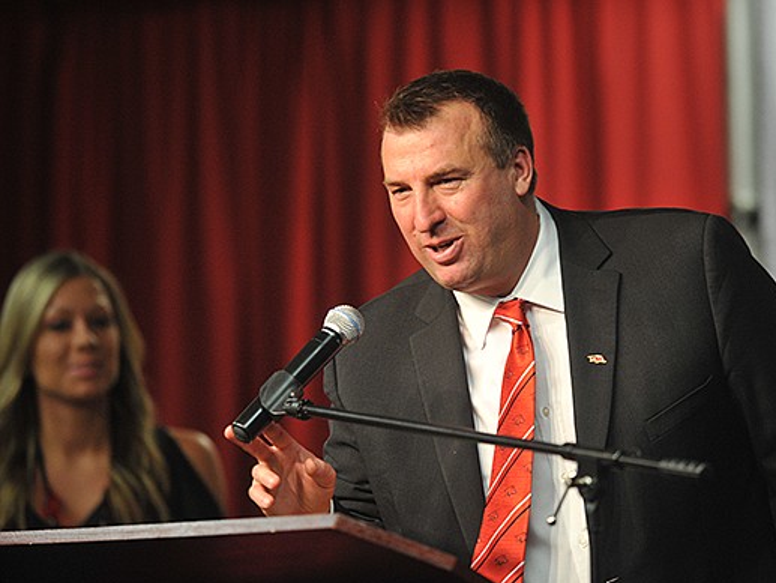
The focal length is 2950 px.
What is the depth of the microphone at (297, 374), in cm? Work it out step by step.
Opposite edges: (357, 309), (236, 437)
Physical span across the view ≈ 25.5 cm
Span in the image = √((357 − 236)² + (437 − 309)²) = 176 px
Distance = focal length × physical span / span in the image = 2950 × 25.5 / 176 = 427.4 cm
